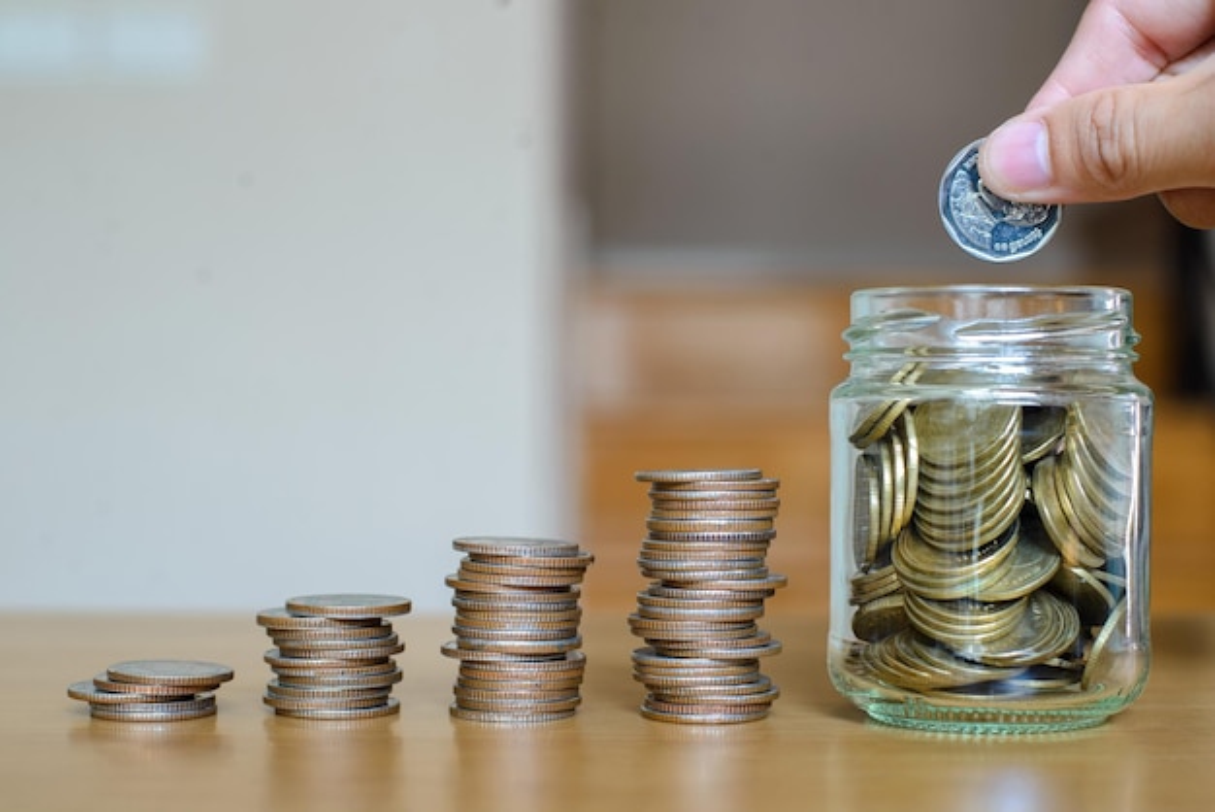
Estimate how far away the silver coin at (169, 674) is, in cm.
45.3
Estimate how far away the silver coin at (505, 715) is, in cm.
44.5
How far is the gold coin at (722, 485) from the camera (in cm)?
43.9
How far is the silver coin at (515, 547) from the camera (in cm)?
44.1
